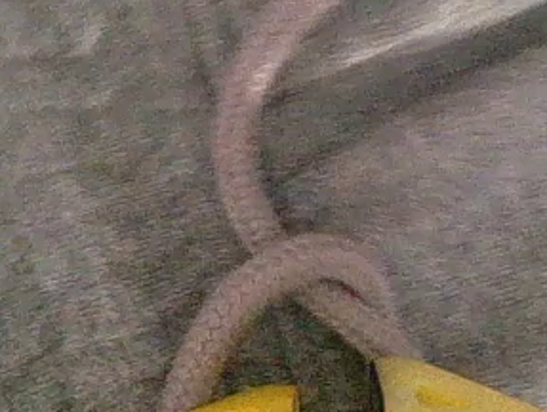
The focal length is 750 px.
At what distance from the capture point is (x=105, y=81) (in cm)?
12.3

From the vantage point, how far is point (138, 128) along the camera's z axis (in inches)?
4.94

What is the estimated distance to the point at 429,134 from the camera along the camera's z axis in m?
0.123

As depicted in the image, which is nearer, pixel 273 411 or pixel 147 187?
pixel 273 411

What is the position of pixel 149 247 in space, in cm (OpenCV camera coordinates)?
(-2.1, 0.7, 13.0)

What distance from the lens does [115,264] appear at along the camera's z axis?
0.130 m

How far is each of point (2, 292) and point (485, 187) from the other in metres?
0.083

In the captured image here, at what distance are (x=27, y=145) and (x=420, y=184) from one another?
0.215 ft

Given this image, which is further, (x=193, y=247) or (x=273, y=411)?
(x=193, y=247)

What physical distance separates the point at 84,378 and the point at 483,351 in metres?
0.068

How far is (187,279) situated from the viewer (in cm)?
13.0

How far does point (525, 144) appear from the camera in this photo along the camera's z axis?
12.3 cm

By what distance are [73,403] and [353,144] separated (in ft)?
0.214

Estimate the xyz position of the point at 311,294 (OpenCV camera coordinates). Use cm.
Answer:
(0.6, 1.4, 12.4)

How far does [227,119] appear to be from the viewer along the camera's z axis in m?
0.119

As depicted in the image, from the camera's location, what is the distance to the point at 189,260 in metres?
0.130

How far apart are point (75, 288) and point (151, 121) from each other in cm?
3.1

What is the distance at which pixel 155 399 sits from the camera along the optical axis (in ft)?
0.442

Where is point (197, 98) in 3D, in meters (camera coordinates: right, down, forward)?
(-0.012, -0.018, 0.123)
